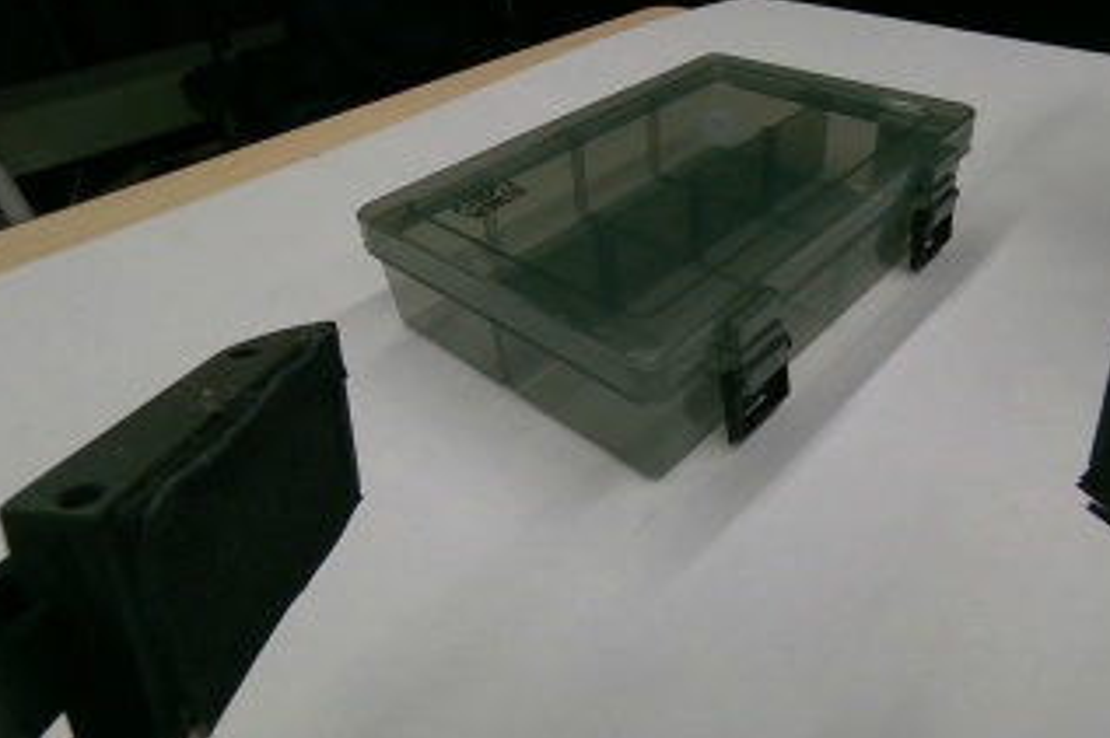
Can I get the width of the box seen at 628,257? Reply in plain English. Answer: 0.202 m wide.
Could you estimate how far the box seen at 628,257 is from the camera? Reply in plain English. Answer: 0.268 m.
